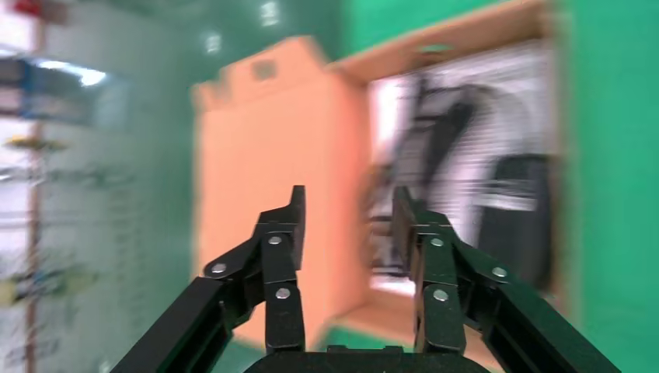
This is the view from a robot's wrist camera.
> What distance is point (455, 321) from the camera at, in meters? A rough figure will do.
Approximately 0.09m.
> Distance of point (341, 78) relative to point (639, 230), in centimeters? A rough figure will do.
The distance is about 27cm.
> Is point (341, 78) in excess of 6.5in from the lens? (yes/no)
yes
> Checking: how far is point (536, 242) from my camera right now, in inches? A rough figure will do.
It's about 9in away.
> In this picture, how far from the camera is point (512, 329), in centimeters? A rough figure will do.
10cm or so.
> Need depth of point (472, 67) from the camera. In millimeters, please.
That's 276mm.
